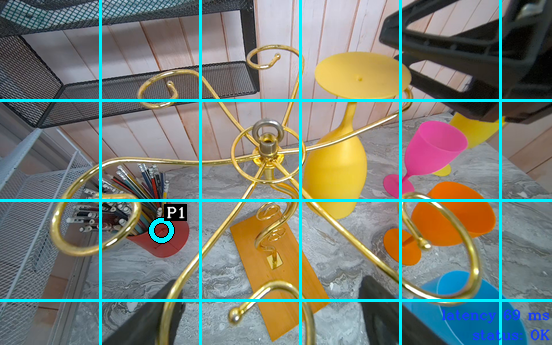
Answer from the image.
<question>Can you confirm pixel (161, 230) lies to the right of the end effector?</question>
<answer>no</answer>
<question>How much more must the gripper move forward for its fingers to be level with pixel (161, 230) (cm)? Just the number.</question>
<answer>21.6</answer>
